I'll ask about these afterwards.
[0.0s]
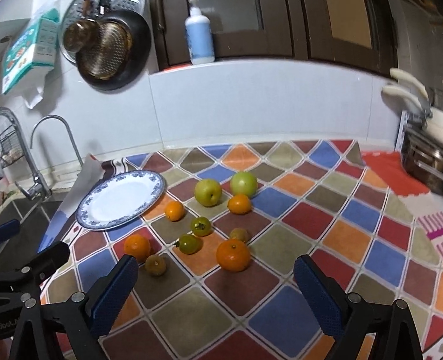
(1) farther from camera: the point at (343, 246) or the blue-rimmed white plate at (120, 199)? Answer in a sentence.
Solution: Between the point at (343, 246) and the blue-rimmed white plate at (120, 199), the one lying at greater depth is the blue-rimmed white plate at (120, 199).
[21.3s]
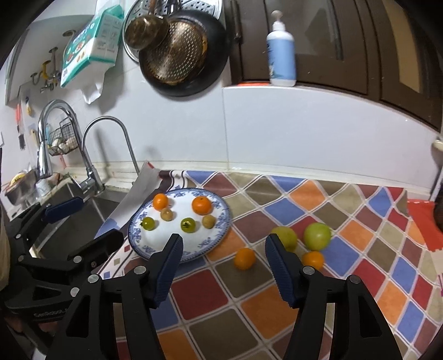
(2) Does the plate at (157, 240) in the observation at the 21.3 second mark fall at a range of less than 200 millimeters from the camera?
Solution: no
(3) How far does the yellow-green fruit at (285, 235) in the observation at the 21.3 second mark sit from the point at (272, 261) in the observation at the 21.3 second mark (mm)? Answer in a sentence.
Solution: The point at (272, 261) in the observation at the 21.3 second mark and the yellow-green fruit at (285, 235) in the observation at the 21.3 second mark are 160 millimeters apart.
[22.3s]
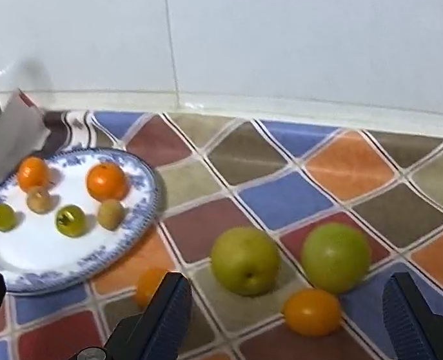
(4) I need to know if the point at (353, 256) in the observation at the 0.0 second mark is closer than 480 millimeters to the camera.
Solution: yes
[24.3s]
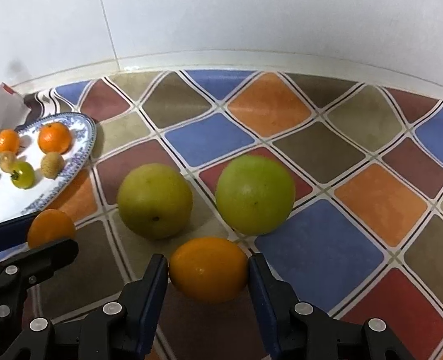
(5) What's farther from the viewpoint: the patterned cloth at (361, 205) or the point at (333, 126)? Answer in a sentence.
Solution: Given the patterned cloth at (361, 205) and the point at (333, 126), the farther one from the lens is the point at (333, 126).
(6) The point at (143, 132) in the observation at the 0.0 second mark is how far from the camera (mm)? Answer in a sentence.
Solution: The point at (143, 132) in the observation at the 0.0 second mark has a depth from the camera of 495 millimeters.
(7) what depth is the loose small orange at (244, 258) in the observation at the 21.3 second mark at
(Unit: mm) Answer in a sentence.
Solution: The estimated depth of the loose small orange at (244, 258) in the observation at the 21.3 second mark from the camera is 238 millimeters.
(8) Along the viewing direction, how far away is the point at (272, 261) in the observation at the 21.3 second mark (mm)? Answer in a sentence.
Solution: In camera coordinates, the point at (272, 261) in the observation at the 21.3 second mark has a depth of 97 millimeters.
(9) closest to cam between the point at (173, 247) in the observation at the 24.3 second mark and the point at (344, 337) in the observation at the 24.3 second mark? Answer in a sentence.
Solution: Of the point at (173, 247) in the observation at the 24.3 second mark and the point at (344, 337) in the observation at the 24.3 second mark, the lower depth value goes to the point at (344, 337) in the observation at the 24.3 second mark.
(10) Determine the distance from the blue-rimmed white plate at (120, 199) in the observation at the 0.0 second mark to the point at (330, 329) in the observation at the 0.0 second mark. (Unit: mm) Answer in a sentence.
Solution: From the blue-rimmed white plate at (120, 199) in the observation at the 0.0 second mark to the point at (330, 329) in the observation at the 0.0 second mark it is 436 millimeters.
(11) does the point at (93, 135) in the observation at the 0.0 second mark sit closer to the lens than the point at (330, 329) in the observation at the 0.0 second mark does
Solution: no
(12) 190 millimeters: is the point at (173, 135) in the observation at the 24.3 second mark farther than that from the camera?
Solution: yes
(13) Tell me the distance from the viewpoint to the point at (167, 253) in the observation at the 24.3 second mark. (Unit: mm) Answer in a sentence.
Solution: The z-distance from the camera to the point at (167, 253) in the observation at the 24.3 second mark is 161 millimeters.
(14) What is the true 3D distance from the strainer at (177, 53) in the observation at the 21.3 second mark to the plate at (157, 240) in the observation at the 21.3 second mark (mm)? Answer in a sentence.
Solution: distance from the strainer at (177, 53) in the observation at the 21.3 second mark to the plate at (157, 240) in the observation at the 21.3 second mark is roughly 384 millimeters
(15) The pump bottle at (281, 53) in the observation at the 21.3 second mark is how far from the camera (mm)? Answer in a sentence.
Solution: Looking through the camera, the pump bottle at (281, 53) in the observation at the 21.3 second mark is about 250 millimeters away.
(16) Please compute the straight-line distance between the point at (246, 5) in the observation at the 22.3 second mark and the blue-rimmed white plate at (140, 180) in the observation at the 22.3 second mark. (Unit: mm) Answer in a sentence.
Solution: The actual distance between the point at (246, 5) in the observation at the 22.3 second mark and the blue-rimmed white plate at (140, 180) in the observation at the 22.3 second mark is close to 205 millimeters.
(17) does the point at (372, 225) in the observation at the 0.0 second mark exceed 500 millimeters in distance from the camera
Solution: no
